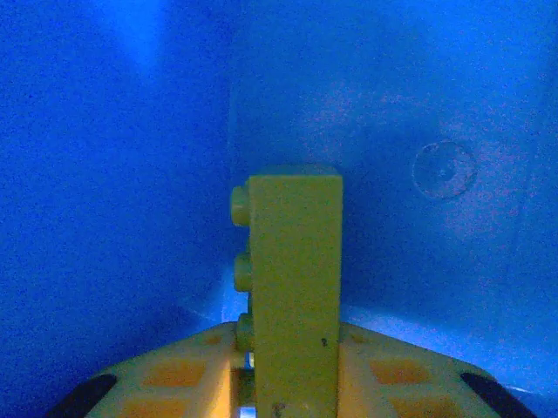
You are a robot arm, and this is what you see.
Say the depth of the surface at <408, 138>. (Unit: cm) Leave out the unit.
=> 9.1
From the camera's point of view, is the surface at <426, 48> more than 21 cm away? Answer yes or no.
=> No
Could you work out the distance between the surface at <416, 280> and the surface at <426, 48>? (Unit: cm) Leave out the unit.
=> 6.2
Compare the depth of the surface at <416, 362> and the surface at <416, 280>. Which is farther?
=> surface at <416, 280>
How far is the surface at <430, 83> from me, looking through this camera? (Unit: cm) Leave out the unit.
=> 8.7
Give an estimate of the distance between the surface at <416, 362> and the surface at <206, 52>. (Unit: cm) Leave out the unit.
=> 8.8
